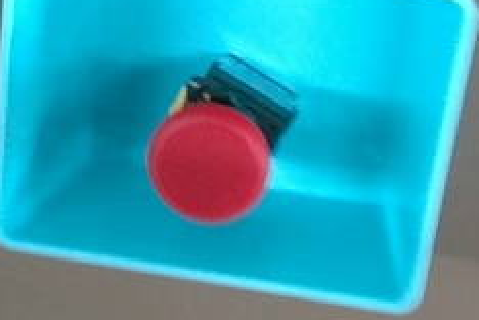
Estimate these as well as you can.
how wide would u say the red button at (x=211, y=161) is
~1.5 in
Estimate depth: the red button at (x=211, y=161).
~9.6 in
